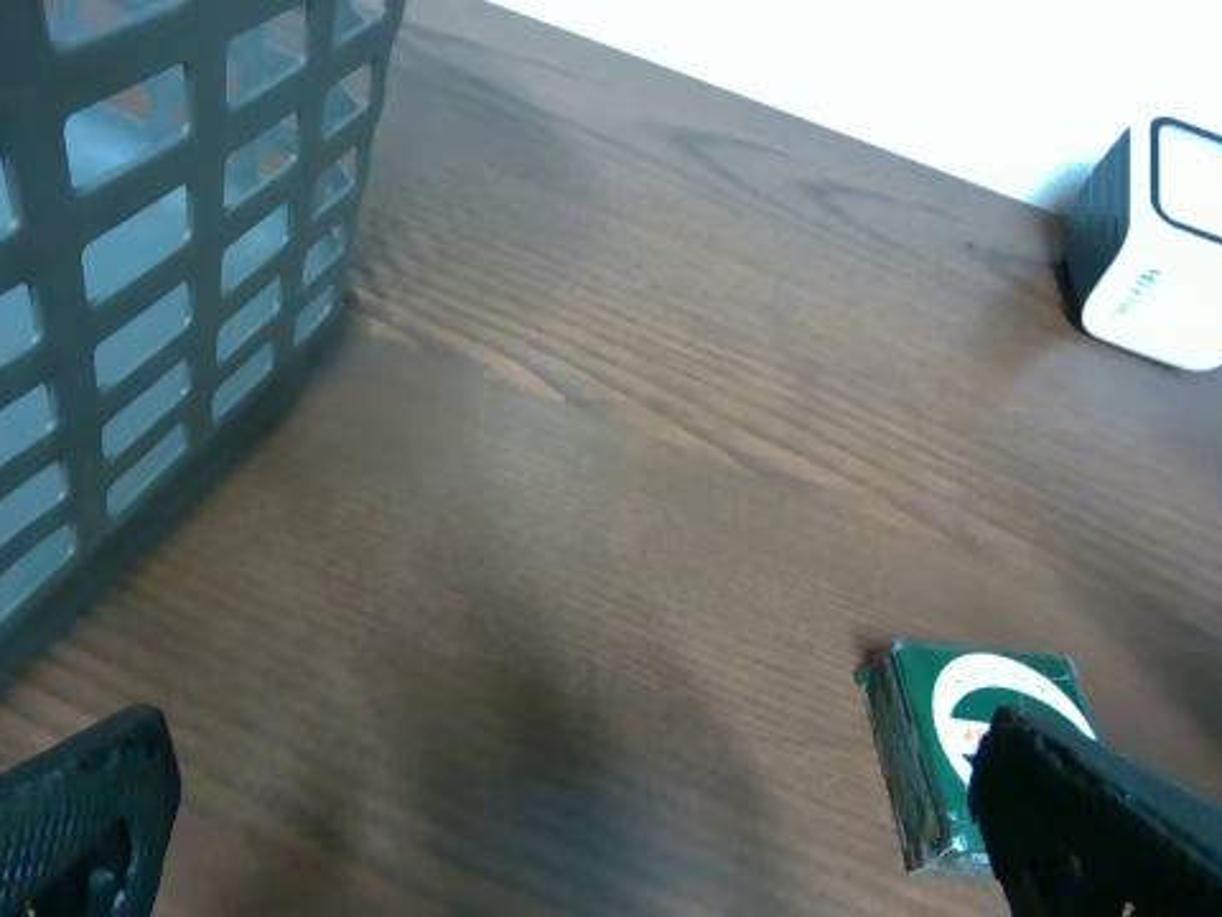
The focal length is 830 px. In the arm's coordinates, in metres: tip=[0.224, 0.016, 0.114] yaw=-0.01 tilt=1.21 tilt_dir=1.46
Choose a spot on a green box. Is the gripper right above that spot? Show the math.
Green box: at (935, 686)
Spot straight below the gripper: below the image
Gap right in the image ≈ 0.140 m
Gap up in the image ≈ 0.078 m
Image right, in the arm's axes = (cos(yaw), sin(yaw)) = (cos(-0.01), sin(-0.01)) = (1.000, -0.010)
Image up, in the arm's axes = (-sin(yaw), cos(yaw)) = (0.010, 1.000)
Move = gap right · image right + gap up · image up = 0.140 · (1.000, -0.010) + 0.078 · (0.010, 1.000) = (0.141, 0.077) m
Goal = tip + move = (0.224, 0.016) + (0.141, 0.077) = (0.365, 0.093) m
Length of the move = √(0.141² + 0.077²) = 0.161 m
Lined up (within 0.02 m)? 0.161 ≥ 0.02, so no
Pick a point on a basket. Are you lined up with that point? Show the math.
Basket: at (59, 174)
Spot straight below the gripper: below the image
Gap right in the image ≈ -0.080 m
Gap up in the image ≈ 0.070 m
Image right, in the arm's axes = (cos(yaw), sin(yaw)) = (cos(-0.01), sin(-0.01)) = (1.000, -0.010)
Image up, in the arm's axes = (-sin(yaw), cos(yaw)) = (0.010, 1.000)
Move = gap right · image right + gap up · image up = -0.080 · (1.000, -0.010) + 0.070 · (0.010, 1.000) = (-0.079, 0.071) m
Goal = tip + move = (0.224, 0.016) + (-0.079, 0.071) = (0.145, 0.087) m
Length of the move = √((-0.079)² + 0.071²) = 0.106 m
Lined up (within 0.02 m)? 0.106 ≥ 0.02, so no
